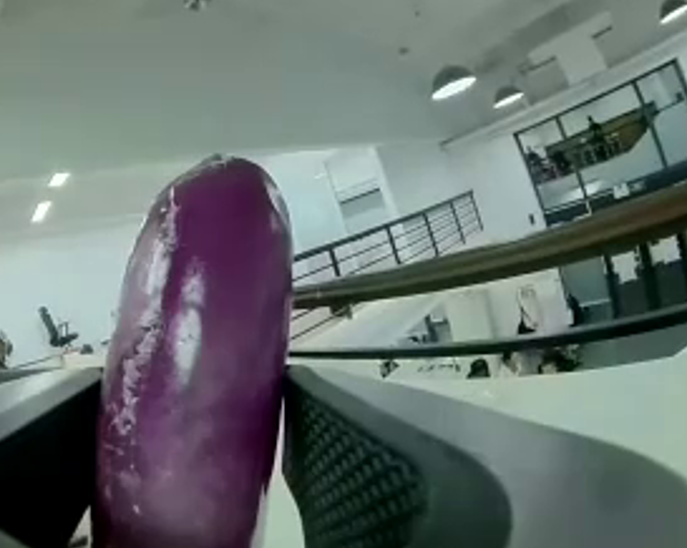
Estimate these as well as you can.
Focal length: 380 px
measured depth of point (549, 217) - 8296 millimeters
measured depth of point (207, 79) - 3101 millimeters
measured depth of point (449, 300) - 9275 millimeters
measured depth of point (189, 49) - 2943 millimeters
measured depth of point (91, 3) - 2063 millimeters
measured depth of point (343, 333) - 4423 millimeters
